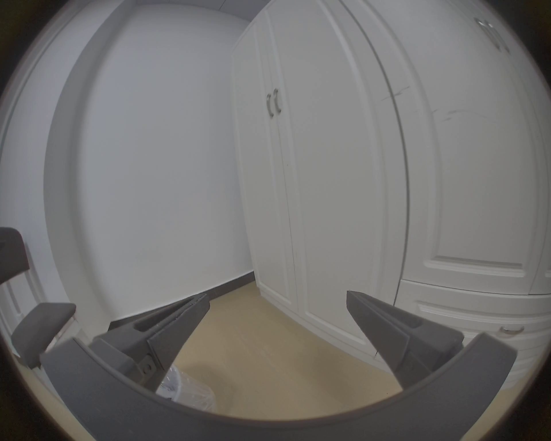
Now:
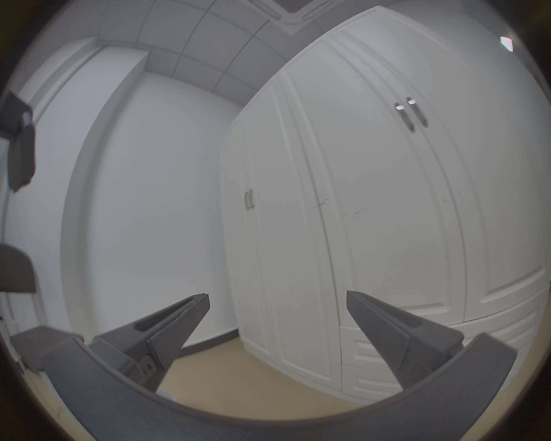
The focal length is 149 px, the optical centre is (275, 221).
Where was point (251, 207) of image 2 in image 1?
[277, 112]
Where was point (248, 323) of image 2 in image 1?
[266, 267]
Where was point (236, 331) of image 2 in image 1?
[251, 274]
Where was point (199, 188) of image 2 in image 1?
[205, 110]
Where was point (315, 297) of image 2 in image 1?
[373, 236]
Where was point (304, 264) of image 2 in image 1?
[360, 186]
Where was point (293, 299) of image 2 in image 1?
[335, 238]
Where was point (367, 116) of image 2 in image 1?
out of view
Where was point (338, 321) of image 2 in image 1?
[401, 272]
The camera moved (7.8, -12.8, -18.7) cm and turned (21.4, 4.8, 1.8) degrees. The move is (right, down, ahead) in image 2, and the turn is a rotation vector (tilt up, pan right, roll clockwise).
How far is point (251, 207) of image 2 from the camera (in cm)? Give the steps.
Match in image 1: (277, 112)
Lens distortion: too large to triangulate
Depth ≈ 81.2 cm
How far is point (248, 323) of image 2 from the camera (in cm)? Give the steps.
Match in image 1: (266, 267)
Lens distortion: too large to triangulate
Depth ≈ 84.5 cm
